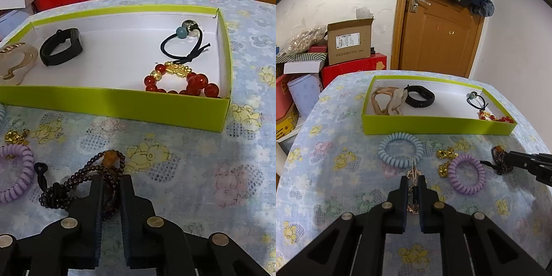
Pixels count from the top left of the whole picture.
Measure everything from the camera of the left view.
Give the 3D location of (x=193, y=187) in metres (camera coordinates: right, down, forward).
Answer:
(0.035, 0.030, 0.124)

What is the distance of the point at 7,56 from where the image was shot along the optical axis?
0.191m

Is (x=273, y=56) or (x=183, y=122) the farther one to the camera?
(x=273, y=56)

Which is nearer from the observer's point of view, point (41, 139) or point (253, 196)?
point (253, 196)

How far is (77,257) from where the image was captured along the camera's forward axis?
0.206ft

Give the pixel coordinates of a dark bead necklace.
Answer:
[76,183]

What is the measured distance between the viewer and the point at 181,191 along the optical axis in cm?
12.4

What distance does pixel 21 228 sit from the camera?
11.9 centimetres

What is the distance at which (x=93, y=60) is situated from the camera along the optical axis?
0.704ft

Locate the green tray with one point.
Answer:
[110,103]

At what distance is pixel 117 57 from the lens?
0.210 metres

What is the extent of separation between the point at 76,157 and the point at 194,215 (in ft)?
0.297

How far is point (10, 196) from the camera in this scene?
0.130 metres

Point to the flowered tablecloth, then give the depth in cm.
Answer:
(264, 173), 12.0 cm

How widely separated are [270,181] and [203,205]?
49 millimetres

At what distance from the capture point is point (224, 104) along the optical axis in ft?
0.390

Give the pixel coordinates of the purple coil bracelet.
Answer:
[7,173]

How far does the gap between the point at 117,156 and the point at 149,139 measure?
26 millimetres

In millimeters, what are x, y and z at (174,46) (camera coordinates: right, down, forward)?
(41, -96, 209)

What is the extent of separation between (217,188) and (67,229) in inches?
3.55

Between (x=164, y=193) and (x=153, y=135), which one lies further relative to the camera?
(x=153, y=135)
